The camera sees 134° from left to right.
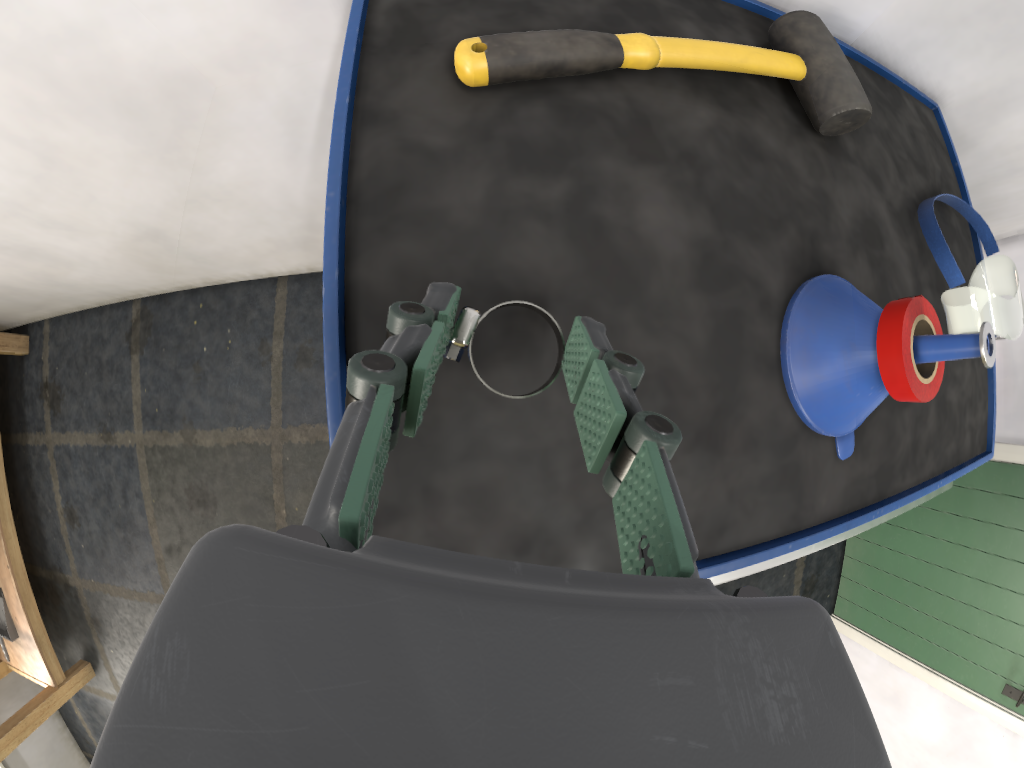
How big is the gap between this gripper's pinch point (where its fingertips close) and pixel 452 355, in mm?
29

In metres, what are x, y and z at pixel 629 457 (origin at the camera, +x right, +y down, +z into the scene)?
(0.033, 0.021, 0.120)

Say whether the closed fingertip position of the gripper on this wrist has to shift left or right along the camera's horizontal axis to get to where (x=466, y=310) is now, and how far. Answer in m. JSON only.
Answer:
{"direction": "left", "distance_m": 0.019}

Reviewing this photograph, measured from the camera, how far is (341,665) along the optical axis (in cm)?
3.2

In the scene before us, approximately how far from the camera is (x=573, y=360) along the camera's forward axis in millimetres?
177

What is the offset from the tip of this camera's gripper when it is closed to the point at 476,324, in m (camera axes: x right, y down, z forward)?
(-0.015, -0.011, 0.015)

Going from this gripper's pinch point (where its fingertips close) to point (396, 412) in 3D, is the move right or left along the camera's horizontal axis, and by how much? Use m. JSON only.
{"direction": "left", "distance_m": 0.031}

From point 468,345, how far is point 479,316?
0.013 metres

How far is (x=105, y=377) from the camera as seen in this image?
3.304 feet

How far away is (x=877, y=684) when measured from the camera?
102.4cm

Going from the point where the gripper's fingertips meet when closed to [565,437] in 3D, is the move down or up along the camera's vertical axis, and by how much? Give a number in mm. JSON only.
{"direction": "down", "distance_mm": 42}

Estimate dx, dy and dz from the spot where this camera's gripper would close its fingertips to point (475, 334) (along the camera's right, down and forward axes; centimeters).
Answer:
(-1.9, -1.1, 5.1)

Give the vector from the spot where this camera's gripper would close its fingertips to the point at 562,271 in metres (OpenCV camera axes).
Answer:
(0.027, -0.045, 0.057)

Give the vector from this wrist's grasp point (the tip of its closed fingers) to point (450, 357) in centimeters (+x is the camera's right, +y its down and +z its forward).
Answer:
(-2.6, 0.3, 1.4)

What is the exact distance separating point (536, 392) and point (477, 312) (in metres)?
0.043

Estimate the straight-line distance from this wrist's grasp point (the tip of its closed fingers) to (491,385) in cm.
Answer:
5.5

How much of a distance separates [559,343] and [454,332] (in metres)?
0.048

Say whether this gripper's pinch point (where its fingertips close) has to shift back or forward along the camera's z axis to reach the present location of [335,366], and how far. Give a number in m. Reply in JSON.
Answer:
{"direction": "forward", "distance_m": 0.031}

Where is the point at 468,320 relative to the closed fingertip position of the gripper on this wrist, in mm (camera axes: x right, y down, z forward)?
(-19, -12, 13)

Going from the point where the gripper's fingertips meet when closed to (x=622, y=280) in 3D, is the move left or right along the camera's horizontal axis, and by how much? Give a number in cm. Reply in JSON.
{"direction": "right", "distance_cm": 6.0}
